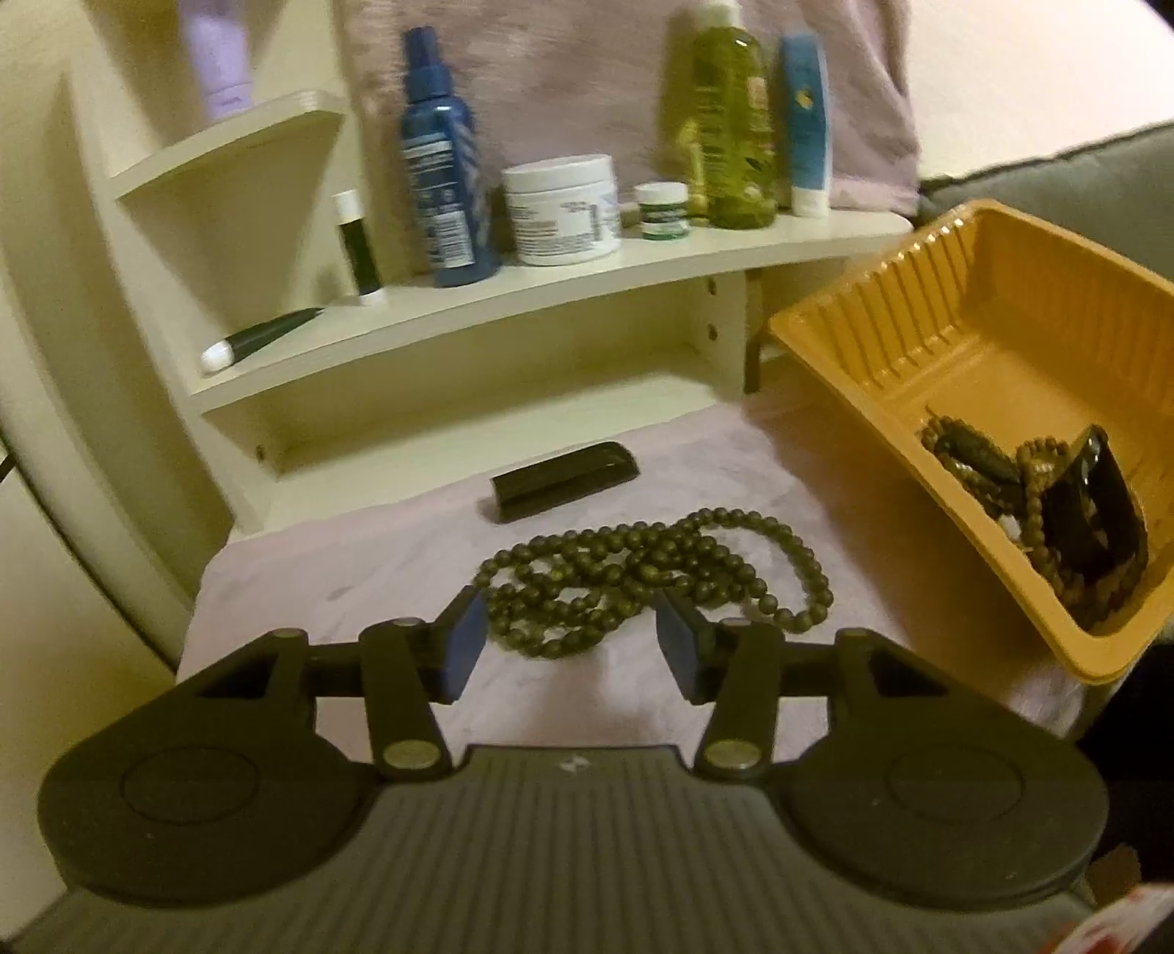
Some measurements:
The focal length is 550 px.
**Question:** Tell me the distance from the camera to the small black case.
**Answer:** Its depth is about 26.7 centimeters.

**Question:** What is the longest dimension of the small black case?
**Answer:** Approximately 7.2 centimeters.

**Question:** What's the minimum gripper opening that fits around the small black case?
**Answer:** Something like 2.3 centimeters.

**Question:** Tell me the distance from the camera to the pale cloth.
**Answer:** Close to 25.8 centimeters.

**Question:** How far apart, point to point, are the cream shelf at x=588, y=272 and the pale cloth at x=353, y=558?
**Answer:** Estimated: 18.8 centimeters.

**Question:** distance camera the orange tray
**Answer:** That's 27.2 centimeters.

